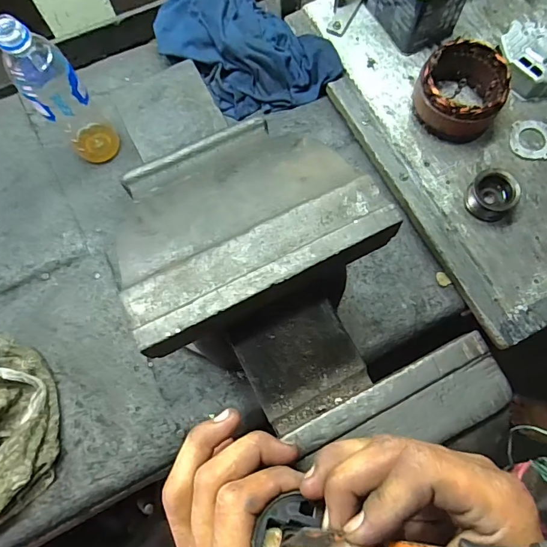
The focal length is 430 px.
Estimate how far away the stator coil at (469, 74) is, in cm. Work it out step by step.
Edges: (460, 38), (460, 143)
Physical span ≈ 14.0 cm
Span in the image = 143 - 38 = 105 px
Distance = focal length × physical span / span in the image = 430 × 14.0 / 105 = 57.3 cm
